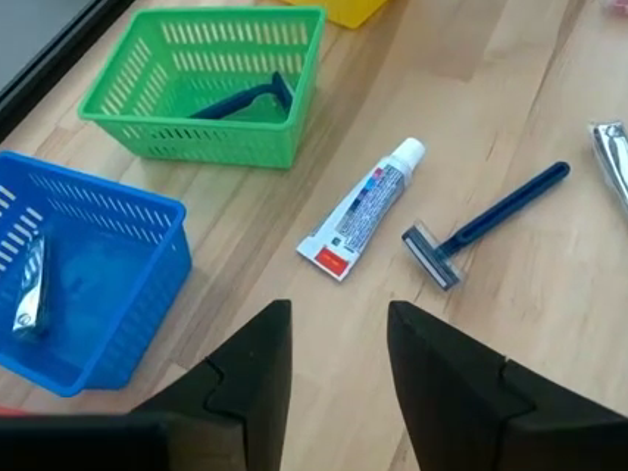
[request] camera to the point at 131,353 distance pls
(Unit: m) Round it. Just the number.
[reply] 0.26
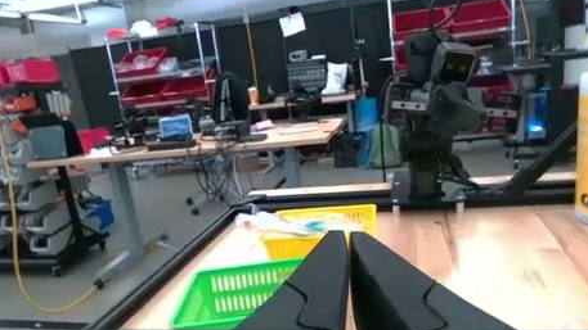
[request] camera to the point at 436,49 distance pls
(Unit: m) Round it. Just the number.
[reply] 0.58
